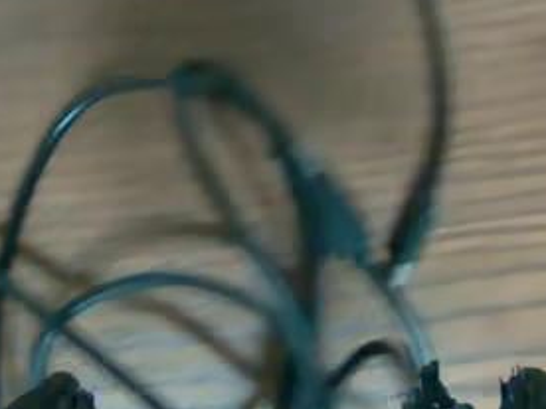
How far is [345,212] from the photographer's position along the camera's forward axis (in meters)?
0.212

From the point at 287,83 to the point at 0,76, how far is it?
91 millimetres

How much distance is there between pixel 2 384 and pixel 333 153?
0.126 meters

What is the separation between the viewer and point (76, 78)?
8.12 inches

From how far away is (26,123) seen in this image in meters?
0.205

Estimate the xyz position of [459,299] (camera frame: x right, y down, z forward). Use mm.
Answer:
(63, 32, 215)

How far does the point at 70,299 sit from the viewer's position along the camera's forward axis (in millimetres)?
204

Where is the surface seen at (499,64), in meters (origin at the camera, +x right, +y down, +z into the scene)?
(0.079, -0.049, 0.219)

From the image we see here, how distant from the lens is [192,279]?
0.208m

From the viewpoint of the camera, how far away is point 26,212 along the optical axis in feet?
0.669

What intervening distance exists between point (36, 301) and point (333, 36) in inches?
5.04

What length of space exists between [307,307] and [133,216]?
0.063 m

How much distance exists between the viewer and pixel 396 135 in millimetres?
215

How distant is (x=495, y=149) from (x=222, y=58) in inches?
3.85

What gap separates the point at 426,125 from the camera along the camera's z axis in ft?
0.708

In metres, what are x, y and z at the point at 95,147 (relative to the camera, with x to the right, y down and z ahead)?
(-0.056, -0.018, 0.206)

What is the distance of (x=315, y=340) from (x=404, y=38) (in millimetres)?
106

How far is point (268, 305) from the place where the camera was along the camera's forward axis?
0.210 meters
